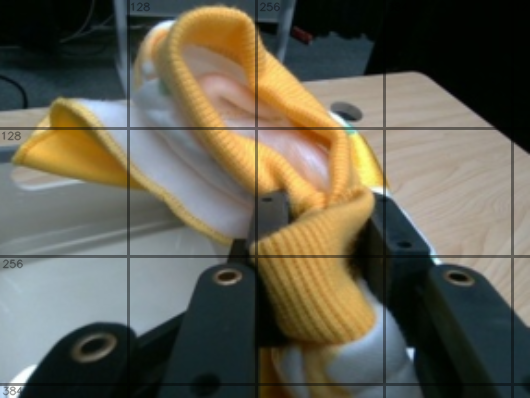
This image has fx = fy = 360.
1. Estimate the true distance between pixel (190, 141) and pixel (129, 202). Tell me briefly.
Going straight from pixel (190, 141) to pixel (129, 202) covers 8.1 in.
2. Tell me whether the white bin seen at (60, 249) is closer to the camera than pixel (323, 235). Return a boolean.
false
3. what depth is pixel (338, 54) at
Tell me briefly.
The camera's distance to pixel (338, 54) comes out to 82.2 in.
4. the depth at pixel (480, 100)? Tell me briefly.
The camera's distance to pixel (480, 100) comes out to 40.3 in.
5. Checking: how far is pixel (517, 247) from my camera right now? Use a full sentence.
Relative to the camera, pixel (517, 247) sits at a depth of 15.3 in.
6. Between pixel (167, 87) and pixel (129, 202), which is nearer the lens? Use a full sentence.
Comparing pixel (129, 202) and pixel (167, 87), the smaller distance from the camera belongs to pixel (167, 87).
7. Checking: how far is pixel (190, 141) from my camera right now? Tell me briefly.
Pixel (190, 141) is at a depth of 4.9 in.
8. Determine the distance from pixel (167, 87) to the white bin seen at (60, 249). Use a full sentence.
The 3D distance between pixel (167, 87) and the white bin seen at (60, 249) comes to 8.9 in.
